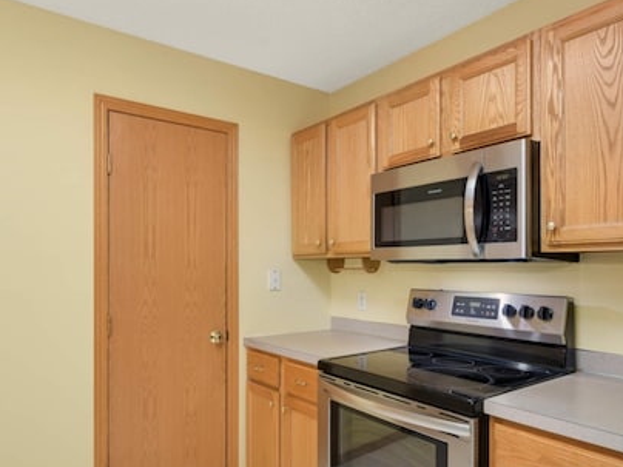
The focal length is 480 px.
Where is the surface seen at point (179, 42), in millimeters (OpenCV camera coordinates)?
(-645, -930, 2451)

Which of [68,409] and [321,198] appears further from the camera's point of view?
[321,198]

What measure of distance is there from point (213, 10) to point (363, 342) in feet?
5.59

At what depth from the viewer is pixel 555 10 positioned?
77.2 inches

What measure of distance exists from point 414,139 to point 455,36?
0.64m

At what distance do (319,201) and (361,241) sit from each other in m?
0.40

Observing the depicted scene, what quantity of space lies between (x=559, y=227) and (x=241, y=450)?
195 cm

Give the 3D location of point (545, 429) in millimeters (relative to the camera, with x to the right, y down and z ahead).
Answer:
(632, 530, 1252)

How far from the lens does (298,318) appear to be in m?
2.83

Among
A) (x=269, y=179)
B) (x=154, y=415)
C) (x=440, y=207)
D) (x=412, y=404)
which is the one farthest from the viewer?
(x=269, y=179)

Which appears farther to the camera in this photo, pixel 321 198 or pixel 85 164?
pixel 321 198

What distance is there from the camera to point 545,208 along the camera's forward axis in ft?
5.33

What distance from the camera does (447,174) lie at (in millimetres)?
1899

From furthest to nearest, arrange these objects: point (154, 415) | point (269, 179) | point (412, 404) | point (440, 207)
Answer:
1. point (269, 179)
2. point (154, 415)
3. point (440, 207)
4. point (412, 404)

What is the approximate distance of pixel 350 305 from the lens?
9.39 ft

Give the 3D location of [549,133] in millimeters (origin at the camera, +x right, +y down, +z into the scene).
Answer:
(794, -329, 1618)

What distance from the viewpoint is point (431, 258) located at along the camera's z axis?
1953 mm

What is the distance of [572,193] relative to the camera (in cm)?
155

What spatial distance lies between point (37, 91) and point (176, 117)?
61 centimetres

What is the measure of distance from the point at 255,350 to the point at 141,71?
1.50 metres

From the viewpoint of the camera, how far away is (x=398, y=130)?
7.14 feet

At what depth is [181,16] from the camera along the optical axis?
2.20 metres

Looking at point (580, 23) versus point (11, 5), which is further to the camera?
point (11, 5)
